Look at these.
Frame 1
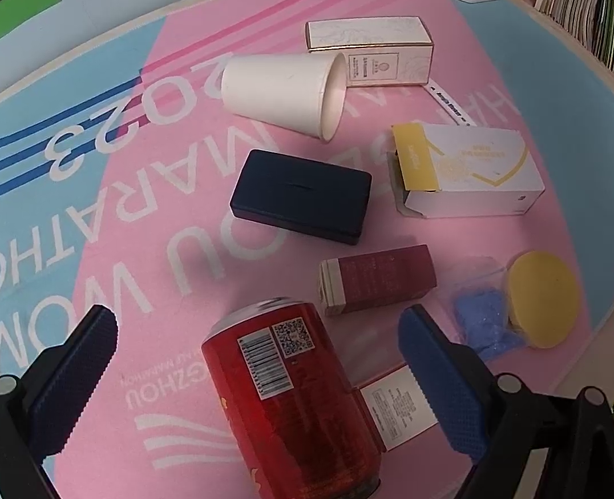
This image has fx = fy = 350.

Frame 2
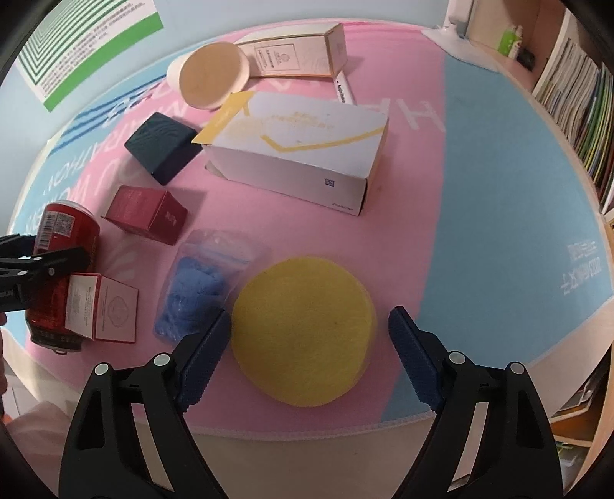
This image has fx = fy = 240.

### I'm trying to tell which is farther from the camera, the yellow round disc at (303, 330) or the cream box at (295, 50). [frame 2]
the cream box

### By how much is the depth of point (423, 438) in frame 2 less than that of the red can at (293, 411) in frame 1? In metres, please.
0.050 m

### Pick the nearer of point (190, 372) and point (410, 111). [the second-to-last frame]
point (190, 372)

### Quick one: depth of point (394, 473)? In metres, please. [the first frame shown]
0.182 m

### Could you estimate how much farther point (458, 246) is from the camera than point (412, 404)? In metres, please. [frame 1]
0.078 m

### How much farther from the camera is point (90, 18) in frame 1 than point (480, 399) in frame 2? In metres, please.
0.281 m

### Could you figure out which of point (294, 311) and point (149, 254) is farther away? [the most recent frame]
point (149, 254)

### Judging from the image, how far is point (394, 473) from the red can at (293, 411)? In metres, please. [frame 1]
0.101 m

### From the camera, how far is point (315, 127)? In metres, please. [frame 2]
0.120 m

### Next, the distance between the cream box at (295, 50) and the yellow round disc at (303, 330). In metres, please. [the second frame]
0.225 m

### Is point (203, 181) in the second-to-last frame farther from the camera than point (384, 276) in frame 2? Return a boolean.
true

